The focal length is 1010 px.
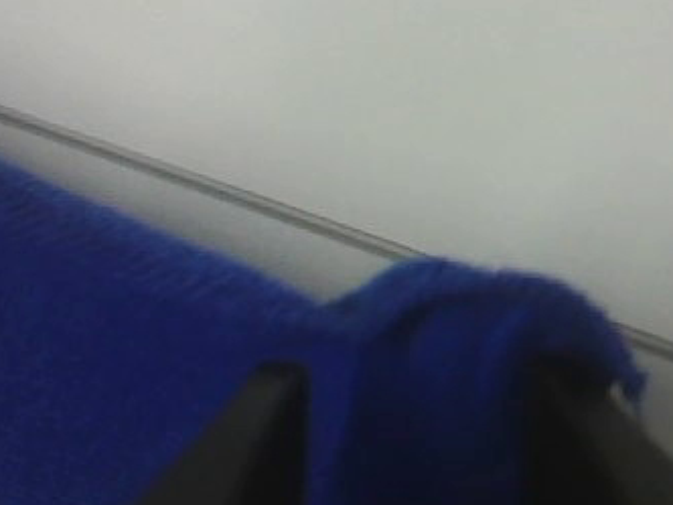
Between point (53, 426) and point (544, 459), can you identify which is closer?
point (544, 459)

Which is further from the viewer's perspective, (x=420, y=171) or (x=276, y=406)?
(x=420, y=171)

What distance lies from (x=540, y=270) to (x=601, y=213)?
0.051ft

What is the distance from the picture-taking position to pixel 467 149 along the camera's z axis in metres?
0.189

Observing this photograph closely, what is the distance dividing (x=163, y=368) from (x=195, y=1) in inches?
3.20

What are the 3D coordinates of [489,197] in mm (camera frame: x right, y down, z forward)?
(28, -10, 184)

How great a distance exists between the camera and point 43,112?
20.9 centimetres

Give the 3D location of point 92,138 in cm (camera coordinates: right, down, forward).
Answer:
(-4.8, -2.3, 20.3)

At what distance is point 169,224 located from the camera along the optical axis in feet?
0.634

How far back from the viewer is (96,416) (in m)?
0.176

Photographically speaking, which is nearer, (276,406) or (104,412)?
(276,406)

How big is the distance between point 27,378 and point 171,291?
0.095 ft

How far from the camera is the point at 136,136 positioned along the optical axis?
0.664 ft

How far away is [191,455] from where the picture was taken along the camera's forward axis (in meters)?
0.096

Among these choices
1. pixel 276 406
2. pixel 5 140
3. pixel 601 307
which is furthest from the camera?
pixel 5 140

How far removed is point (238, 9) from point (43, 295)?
70mm

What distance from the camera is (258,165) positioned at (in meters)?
0.195

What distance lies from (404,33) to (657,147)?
55mm

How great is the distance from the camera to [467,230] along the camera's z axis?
0.182m

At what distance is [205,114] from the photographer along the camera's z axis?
20.2 cm

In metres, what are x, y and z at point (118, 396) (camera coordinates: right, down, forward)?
(-0.036, 0.024, 0.176)

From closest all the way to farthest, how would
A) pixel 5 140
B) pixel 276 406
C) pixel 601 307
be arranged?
1. pixel 276 406
2. pixel 601 307
3. pixel 5 140

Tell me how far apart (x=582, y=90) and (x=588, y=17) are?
1.7cm
